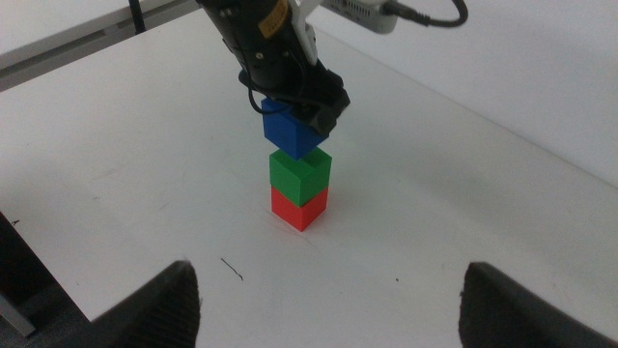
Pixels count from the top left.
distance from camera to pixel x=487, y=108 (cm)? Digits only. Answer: 70.7
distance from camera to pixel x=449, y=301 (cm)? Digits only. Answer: 49.7
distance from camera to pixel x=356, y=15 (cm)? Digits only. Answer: 37.7
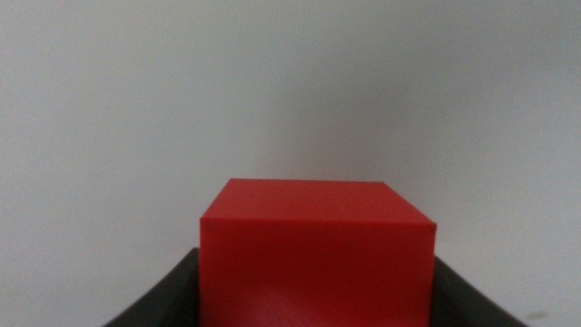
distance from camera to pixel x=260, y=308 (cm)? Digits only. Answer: 9.9
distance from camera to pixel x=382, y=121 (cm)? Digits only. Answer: 17.5
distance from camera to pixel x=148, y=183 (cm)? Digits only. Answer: 17.6
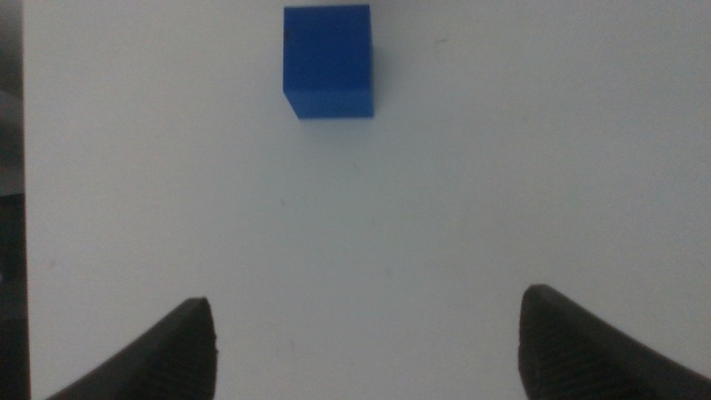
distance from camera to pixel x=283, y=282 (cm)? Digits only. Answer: 31.9
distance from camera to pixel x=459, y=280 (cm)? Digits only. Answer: 31.0
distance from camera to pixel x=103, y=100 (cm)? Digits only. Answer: 35.1
